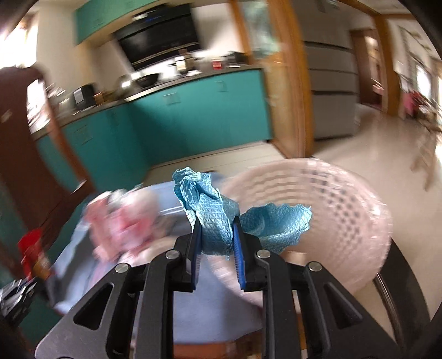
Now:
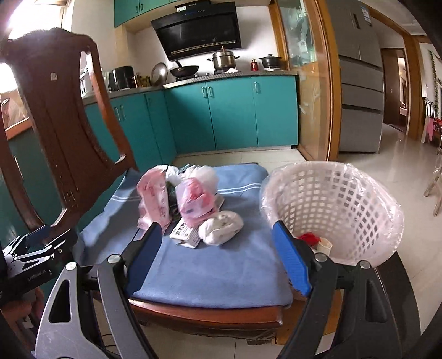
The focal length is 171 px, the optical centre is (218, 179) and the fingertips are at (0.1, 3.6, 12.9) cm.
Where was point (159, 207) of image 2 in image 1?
[108, 237]
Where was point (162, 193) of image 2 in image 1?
[106, 223]
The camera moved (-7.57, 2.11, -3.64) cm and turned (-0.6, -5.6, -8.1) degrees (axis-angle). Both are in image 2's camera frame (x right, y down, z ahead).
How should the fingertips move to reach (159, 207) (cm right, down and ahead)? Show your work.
Match in image 1: (108, 237)
Lens distortion: too large to triangulate
Depth by eye ≈ 31.1 cm
Right of the camera ≈ -11.4 cm
Down from the camera ≈ 5.3 cm
From the fingertips = (right, down, depth) − fingertips = (-11.4, 5.3, 31.1) − (0.1, 3.6, 12.9) = (-11.5, 1.7, 18.2) cm
Between the fingers? no
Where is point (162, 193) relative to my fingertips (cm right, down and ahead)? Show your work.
Match in image 1: (106, 223)
Lens distortion: too large to triangulate
Depth by eye ≈ 31.3 cm
Right of the camera ≈ -10.9 cm
Down from the camera ≈ 2.8 cm
From the fingertips = (right, down, depth) − fingertips = (-10.9, 2.8, 31.3) − (0.1, 3.6, 12.9) = (-11.0, -0.8, 18.4) cm
Between the fingers? no
